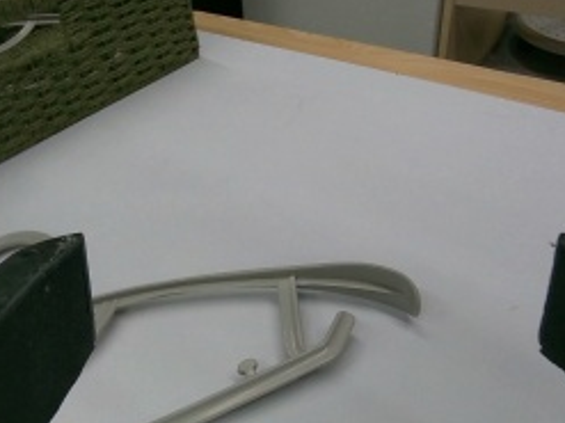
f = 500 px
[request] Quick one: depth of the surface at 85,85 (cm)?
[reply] About 46 centimeters.
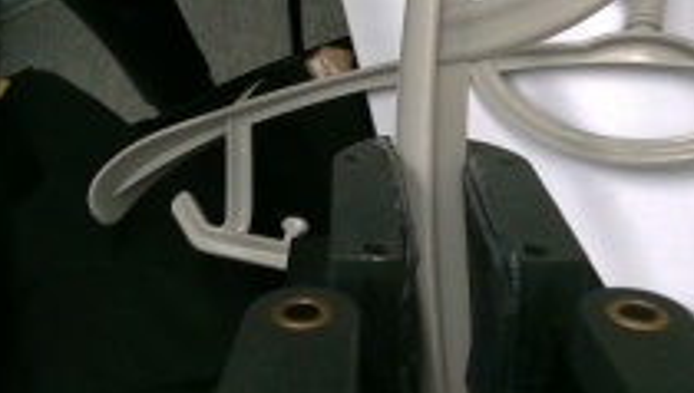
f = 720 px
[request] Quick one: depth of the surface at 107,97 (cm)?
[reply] About 140 centimeters.
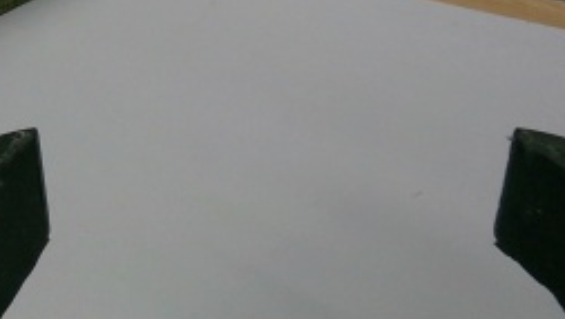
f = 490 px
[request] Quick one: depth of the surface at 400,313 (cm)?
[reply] About 23 centimeters.
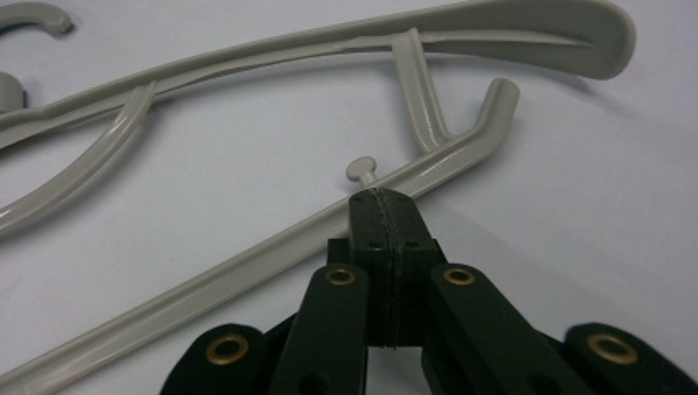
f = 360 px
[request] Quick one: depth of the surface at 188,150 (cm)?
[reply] About 13 centimeters.
